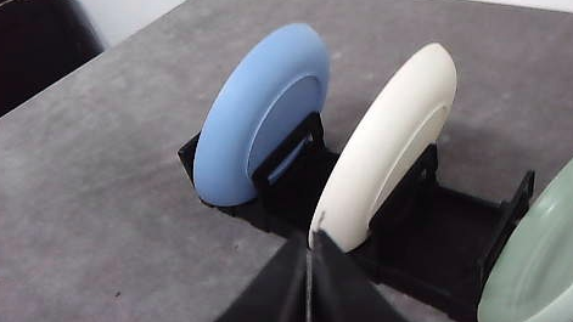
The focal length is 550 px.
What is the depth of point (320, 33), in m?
0.86
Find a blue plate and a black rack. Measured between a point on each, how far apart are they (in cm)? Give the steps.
Blue plate: at (279, 83), depth ≈ 48.5 cm
Black rack: at (433, 247), depth ≈ 49.4 cm
Offset across the image ≈ 20.2 cm
Depth offset = 49.4 − 48.5 = 0.9 cm
Total distance = √(offset across the image² + depth offset²) = √(20.2² + 0.9²) = 20.2 cm
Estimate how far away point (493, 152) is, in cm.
57.7
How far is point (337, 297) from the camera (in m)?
0.09
